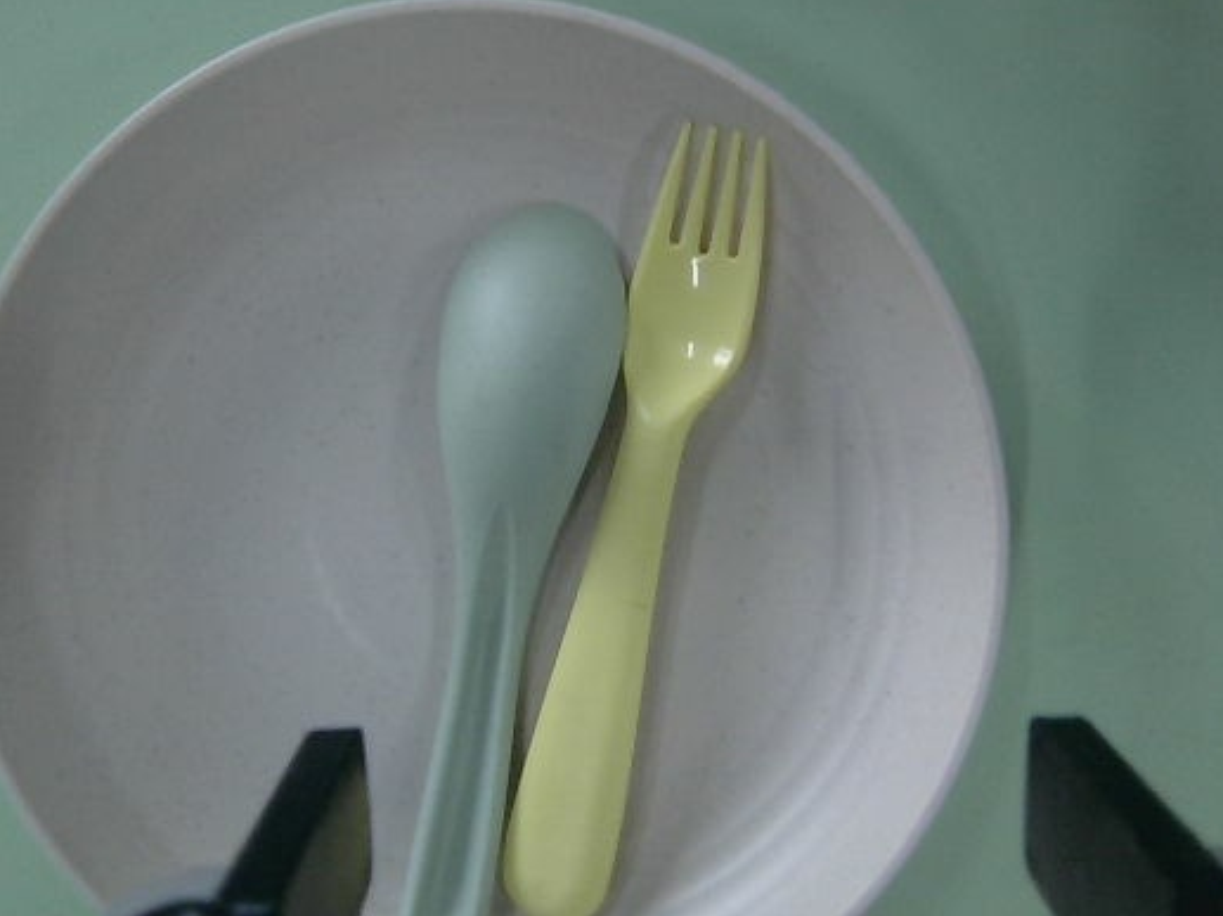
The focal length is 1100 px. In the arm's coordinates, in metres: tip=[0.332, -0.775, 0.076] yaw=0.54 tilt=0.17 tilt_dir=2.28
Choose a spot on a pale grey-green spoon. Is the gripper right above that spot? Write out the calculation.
Pale grey-green spoon: pixel (523, 401)
Where the gripper would land: (678, 651)
Gap right in the picture ≈ -0.029 m
Gap up in the picture ≈ 0.052 m
Picture right, in the arm's axes = (cos(yaw), sin(yaw)) = (cos(0.54), sin(0.54)) = (0.858, 0.514)
Picture up, in the arm's axes = (-sin(yaw), cos(yaw)) = (-0.514, 0.858)
Move = gap right * picture right + gap up * picture up = -0.029 * (0.858, 0.514) + 0.052 * (-0.514, 0.858) = (-0.052, 0.030) m
Goal = tip + move = (0.332, -0.775) + (-0.052, 0.030) = (0.280, -0.745) m
Distance to move = sqrt((-0.052)^2 + 0.030^2) = 0.060 m
Lined up (within 0.02 m)? 0.060 >= 0.02, so no
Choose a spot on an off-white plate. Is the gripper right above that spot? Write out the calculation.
Off-white plate: pixel (154, 491)
Where the gripper would land: (678, 651)
Gap right in the picture ≈ -0.109 m
Gap up in the picture ≈ 0.035 m
Picture right, in the arm's axes = (cos(yaw), sin(yaw)) = (cos(0.54), sin(0.54)) = (0.858, 0.514)
Picture up, in the arm's axes = (-sin(yaw), cos(yaw)) = (-0.514, 0.858)
Move = gap right * picture right + gap up * picture up = -0.109 * (0.858, 0.514) + 0.035 * (-0.514, 0.858) = (-0.112, -0.026) m
Goal = tip + move = (0.332, -0.775) + (-0.112, -0.026) = (0.220, -0.801) m
Distance to move = sqrt((-0.112)^2 + (-0.026)^2) = 0.115 m
Lined up (within 0.02 m)? 0.115 >= 0.02, so no
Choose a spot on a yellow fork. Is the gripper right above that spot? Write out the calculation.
Yellow fork: pixel (639, 562)
Where the gripper would land: (678, 651)
Gap right in the picture ≈ -0.007 m
Gap up in the picture ≈ 0.021 m
Picture right, in the arm's axes = (cos(yaw), sin(yaw)) = (cos(0.54), sin(0.54)) = (0.858, 0.514)
Picture up, in the arm's axes = (-sin(yaw), cos(yaw)) = (-0.514, 0.858)
Move = gap right * picture right + gap up * picture up = -0.007 * (0.858, 0.514) + 0.021 * (-0.514, 0.858) = (-0.017, 0.014) m
Goal = tip + move = (0.332, -0.775) + (-0.017, 0.014) = (0.315, -0.761) m
Distance to move = sqrt((-0.017)^2 + 0.014^2) = 0.022 m
Lined up (within 0.02 m)? 0.022 >= 0.02, so no
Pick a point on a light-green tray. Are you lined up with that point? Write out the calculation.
Light-green tray: pixel (1169, 93)
Where the gripper would land: (678, 651)
Gap right in the picture ≈ 0.104 m
Gap up in the picture ≈ 0.113 m
Picture right, in the arm's axes = (cos(yaw), sin(yaw)) = (cos(0.54), sin(0.54)) = (0.858, 0.514)
Picture up, in the arm's axes = (-sin(yaw), cos(yaw)) = (-0.514, 0.858)
Move = gap right * picture right + gap up * picture up = 0.104 * (0.858, 0.514) + 0.113 * (-0.514, 0.858) = (0.031, 0.150) m
Goal = tip + move = (0.332, -0.775) + (0.031, 0.150) = (0.363, -0.625) m
Distance to move = sqrt(0.031^2 + 0.150^2) = 0.153 m
Lined up (within 0.02 m)? 0.153 >= 0.02, so no
